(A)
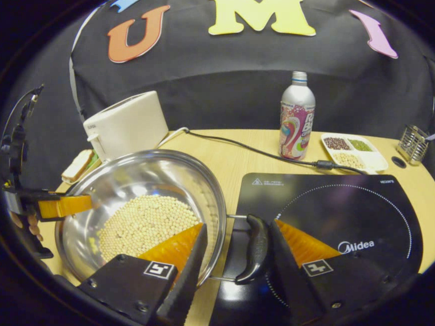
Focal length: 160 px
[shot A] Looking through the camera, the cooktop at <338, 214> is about 5.6 inches away.
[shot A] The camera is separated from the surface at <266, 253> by 4.0 inches.
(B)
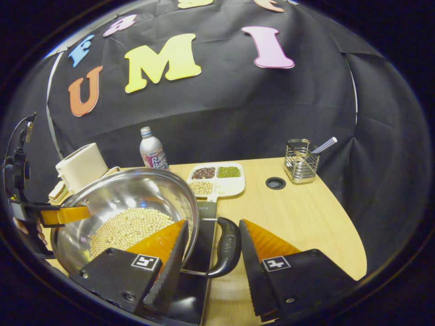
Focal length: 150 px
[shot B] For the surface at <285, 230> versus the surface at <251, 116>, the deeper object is the surface at <251, 116>.
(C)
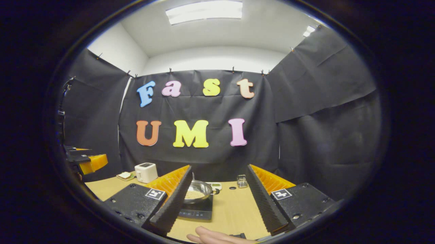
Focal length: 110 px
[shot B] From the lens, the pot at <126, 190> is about 8.9 inches away.
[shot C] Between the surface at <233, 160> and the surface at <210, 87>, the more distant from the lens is the surface at <210, 87>.
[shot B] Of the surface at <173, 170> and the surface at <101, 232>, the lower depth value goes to the surface at <101, 232>.
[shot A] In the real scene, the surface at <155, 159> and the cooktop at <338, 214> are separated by 11.2 inches, point to point.
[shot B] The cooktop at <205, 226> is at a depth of 8.3 inches.
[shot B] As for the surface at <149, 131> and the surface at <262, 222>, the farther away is the surface at <149, 131>.
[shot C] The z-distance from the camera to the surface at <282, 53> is 86.2 inches.
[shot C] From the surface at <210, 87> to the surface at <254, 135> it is 31.5 inches.
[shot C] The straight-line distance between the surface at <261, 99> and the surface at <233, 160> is 32.8 inches.
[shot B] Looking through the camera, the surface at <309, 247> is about 6.6 inches away.
